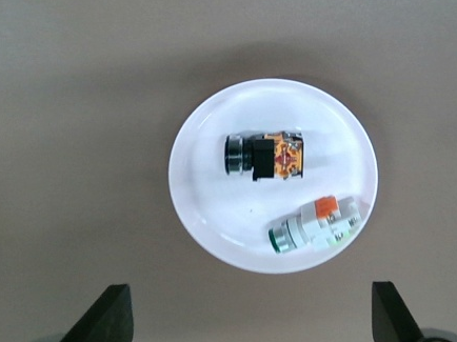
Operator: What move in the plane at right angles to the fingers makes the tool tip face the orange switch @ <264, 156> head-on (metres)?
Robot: Correction is 0.001 m to the right and 0.026 m up.
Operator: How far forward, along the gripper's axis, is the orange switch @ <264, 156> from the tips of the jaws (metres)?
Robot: Around 0.184 m forward.
